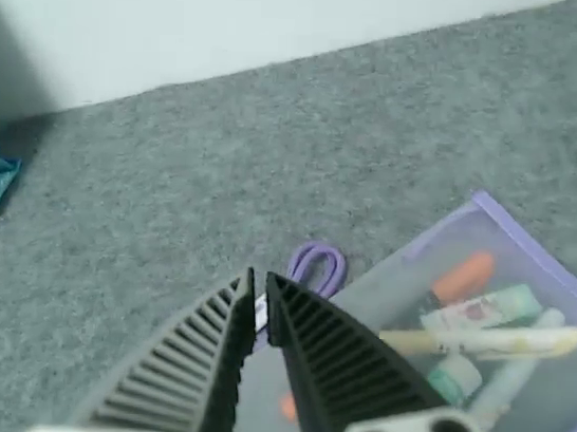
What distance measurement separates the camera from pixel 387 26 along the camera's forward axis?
46.3 centimetres

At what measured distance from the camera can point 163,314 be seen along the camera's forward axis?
11.75 inches

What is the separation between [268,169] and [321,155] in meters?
0.043

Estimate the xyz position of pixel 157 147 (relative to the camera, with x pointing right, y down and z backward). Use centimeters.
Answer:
(-11.3, -5.9, -41.3)

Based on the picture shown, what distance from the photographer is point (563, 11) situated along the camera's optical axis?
446 mm

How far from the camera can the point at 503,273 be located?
0.279 metres

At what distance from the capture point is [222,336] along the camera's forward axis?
102 mm

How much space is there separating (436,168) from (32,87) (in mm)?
372

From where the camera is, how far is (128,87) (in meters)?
0.464

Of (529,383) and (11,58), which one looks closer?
(529,383)

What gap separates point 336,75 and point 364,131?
88mm

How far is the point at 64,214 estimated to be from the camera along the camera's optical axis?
375 mm

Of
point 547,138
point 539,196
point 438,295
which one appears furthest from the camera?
point 547,138

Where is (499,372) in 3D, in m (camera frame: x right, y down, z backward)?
(0.106, 0.079, -0.243)

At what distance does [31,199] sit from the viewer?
1.298ft

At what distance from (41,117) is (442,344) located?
0.426 meters

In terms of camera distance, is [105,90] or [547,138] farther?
[105,90]

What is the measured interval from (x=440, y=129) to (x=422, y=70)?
0.273ft

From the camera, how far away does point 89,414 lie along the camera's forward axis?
0.082 meters

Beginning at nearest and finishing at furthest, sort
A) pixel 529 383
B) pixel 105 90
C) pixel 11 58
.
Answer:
pixel 529 383 < pixel 11 58 < pixel 105 90

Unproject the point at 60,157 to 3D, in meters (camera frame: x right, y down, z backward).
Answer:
(-0.202, -0.052, -0.426)

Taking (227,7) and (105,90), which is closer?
(227,7)

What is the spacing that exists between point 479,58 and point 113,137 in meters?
0.335
